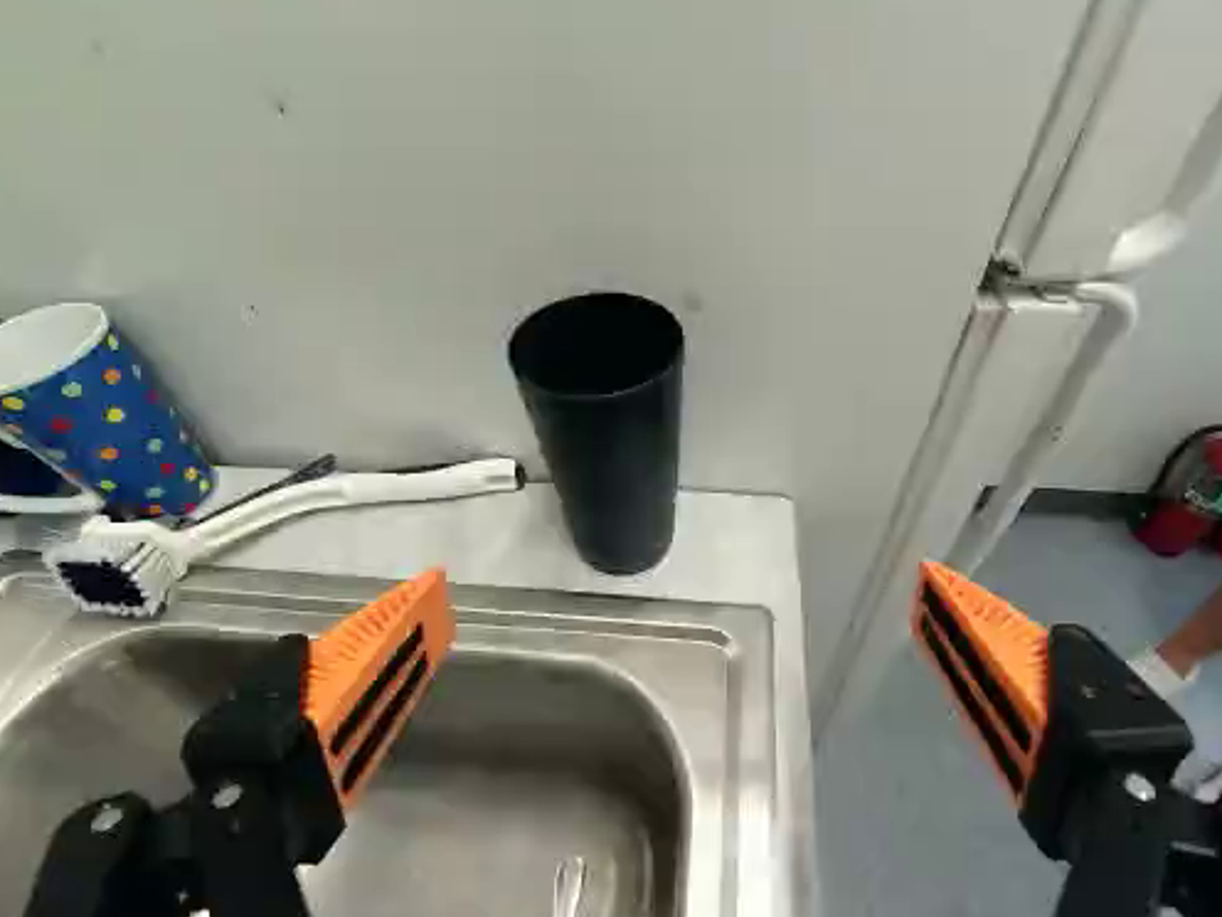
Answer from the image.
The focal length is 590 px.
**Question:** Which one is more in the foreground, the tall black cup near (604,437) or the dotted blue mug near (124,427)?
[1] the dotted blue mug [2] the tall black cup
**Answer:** 2

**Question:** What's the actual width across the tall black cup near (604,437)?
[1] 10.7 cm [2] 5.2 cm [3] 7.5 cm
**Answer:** 3

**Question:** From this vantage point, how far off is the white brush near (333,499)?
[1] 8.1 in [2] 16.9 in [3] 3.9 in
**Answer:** 2

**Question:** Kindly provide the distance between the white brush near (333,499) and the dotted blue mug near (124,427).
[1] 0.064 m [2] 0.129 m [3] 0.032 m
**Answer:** 2

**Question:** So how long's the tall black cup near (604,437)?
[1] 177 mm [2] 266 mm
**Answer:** 1

